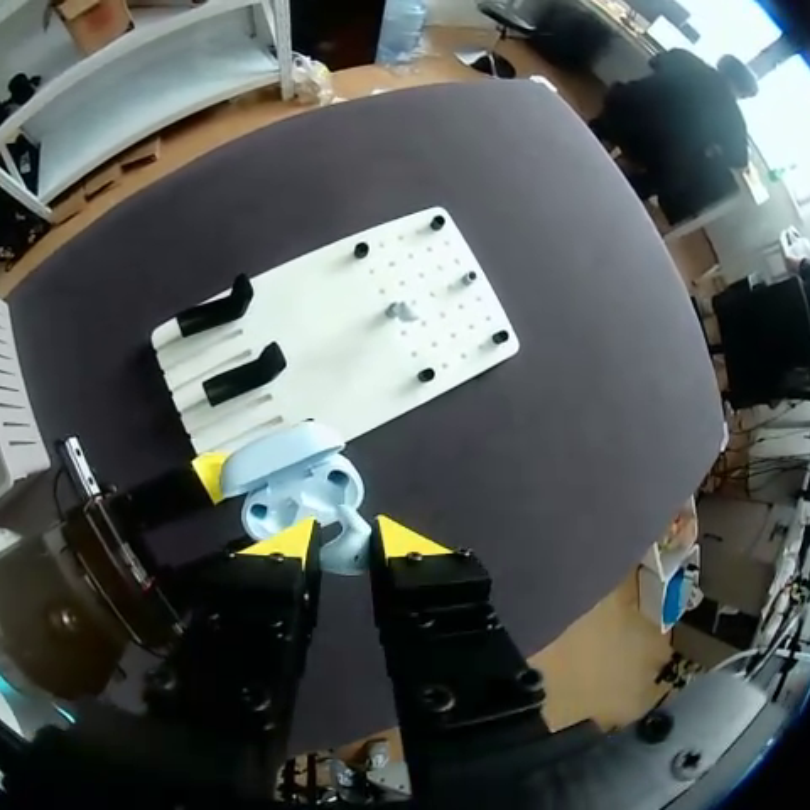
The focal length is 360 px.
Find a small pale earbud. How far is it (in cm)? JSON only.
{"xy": [346, 550], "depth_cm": 10.3}
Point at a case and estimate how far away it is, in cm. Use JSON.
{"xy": [289, 478], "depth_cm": 13.0}
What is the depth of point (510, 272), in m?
0.316
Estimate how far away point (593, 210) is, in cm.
33.7
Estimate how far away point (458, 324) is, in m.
0.299
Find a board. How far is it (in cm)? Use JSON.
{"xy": [410, 345], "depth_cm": 29.4}
